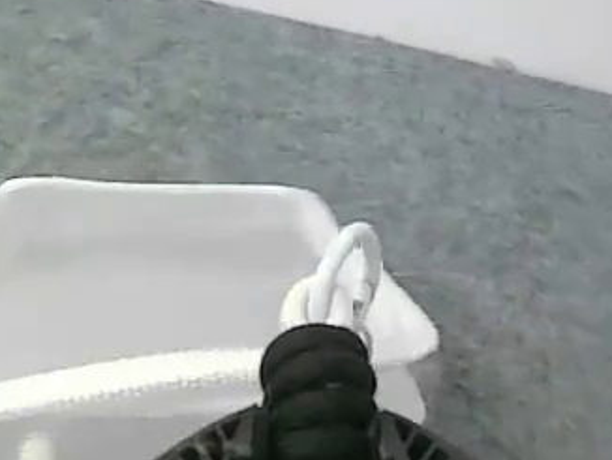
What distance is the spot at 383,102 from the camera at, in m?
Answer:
0.461 m
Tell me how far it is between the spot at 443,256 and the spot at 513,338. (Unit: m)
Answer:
0.053 m
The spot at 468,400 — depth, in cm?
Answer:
32.7 cm
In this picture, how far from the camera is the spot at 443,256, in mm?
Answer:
382 mm
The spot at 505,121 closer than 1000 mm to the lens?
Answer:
Yes
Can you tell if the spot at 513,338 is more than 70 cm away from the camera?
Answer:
No
